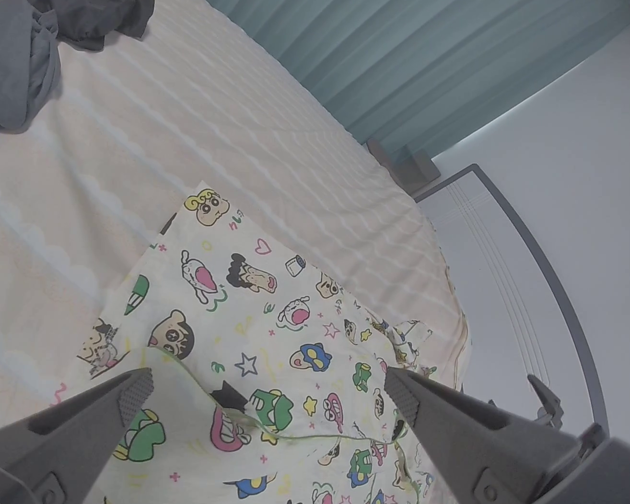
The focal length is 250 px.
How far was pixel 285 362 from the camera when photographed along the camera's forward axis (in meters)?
0.259

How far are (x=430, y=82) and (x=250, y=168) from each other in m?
1.455

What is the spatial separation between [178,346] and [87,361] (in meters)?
0.071

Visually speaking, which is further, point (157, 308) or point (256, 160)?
point (256, 160)

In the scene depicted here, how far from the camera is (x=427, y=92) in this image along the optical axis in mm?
1295

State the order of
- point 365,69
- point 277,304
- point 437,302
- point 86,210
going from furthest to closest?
point 365,69 > point 437,302 > point 277,304 > point 86,210

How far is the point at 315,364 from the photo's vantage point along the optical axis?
28.9 cm

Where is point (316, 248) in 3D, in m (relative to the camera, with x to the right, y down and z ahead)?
(0.002, -0.006, 0.418)

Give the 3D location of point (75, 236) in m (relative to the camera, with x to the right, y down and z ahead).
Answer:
(-0.187, -0.012, 0.139)

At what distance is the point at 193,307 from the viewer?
0.197m

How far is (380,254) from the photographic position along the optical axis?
1.976 feet

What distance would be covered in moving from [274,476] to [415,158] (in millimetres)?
1702

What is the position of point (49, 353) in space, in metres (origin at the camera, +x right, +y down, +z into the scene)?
(-0.171, 0.069, 0.098)

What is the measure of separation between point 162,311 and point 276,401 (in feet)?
0.465

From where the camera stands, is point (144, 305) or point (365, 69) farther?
point (365, 69)

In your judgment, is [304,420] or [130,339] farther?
[304,420]

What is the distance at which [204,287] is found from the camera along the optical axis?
0.216 m

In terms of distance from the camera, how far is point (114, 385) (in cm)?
5.9

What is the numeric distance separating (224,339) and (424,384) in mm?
186

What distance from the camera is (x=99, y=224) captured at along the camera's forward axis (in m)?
0.159

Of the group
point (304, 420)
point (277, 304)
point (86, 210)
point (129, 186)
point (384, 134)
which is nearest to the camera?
point (86, 210)

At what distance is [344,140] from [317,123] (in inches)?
7.99

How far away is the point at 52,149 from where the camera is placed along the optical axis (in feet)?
0.454
